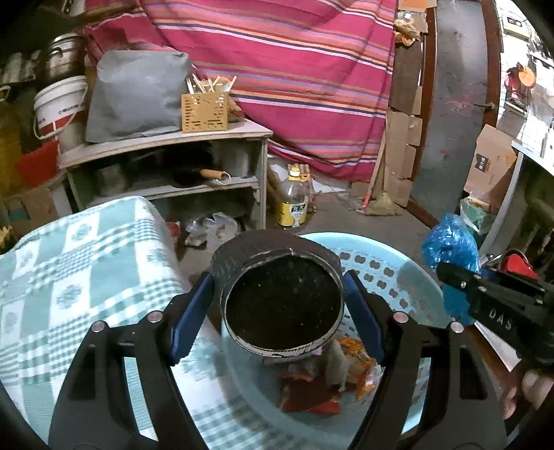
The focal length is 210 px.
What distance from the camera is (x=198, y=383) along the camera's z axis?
124 mm

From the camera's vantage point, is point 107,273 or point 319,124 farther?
point 319,124

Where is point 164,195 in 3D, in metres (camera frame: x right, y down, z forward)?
(-0.402, -0.091, 0.685)

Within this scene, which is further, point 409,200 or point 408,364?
point 409,200

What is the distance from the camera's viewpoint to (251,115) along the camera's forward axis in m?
0.931

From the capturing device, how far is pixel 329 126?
1114mm

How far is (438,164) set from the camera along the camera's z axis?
3.661 feet

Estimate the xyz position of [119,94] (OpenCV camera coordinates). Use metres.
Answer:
(-0.536, -0.429, 0.484)

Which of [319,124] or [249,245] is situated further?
[319,124]

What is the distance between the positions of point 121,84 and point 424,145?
5.606ft

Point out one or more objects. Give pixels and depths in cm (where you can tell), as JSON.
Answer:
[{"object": "oil bottle", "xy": [294, 201], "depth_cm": 104.3}, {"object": "green checked cloth", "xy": [69, 277]}, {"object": "pale blue perforated basket", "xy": [391, 273], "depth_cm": 25.9}, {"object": "orange wrapper", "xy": [358, 360]}, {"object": "wooden shelf", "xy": [166, 138], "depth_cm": 55.4}, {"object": "black round tub", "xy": [282, 305], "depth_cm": 9.7}]

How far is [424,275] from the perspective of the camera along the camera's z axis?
21.7cm

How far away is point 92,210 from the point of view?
0.304 meters

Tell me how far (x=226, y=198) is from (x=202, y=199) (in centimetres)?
11.5

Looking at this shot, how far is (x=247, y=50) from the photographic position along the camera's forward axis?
742mm

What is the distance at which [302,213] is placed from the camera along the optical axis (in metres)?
1.082

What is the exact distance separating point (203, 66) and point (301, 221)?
2.958ft

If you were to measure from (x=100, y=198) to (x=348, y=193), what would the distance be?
60.93 inches
